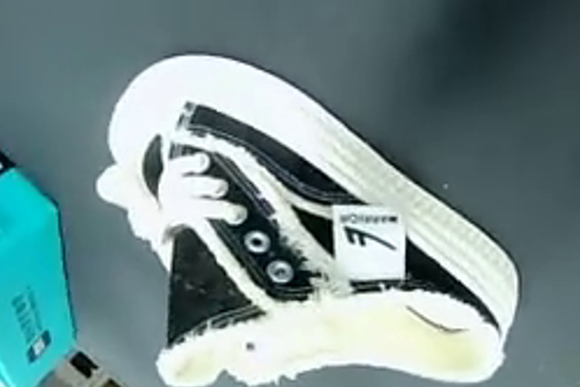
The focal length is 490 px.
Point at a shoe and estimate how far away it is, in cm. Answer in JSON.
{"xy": [310, 259], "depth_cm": 21.1}
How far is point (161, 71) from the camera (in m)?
0.247
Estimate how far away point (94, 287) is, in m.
0.539
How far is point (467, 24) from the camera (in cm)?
19.1
